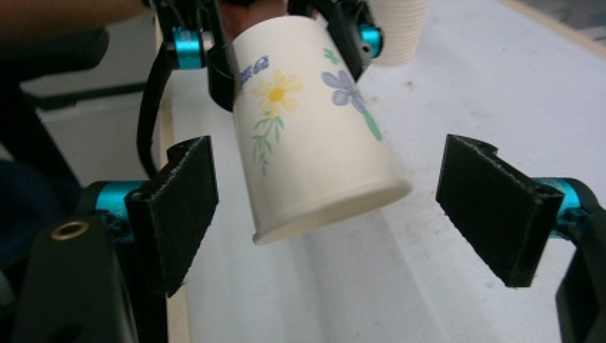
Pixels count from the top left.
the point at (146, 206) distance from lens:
2.6 inches
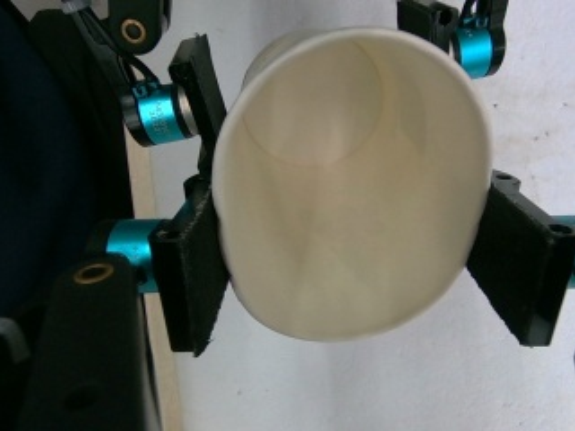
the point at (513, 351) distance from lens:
7.1 inches
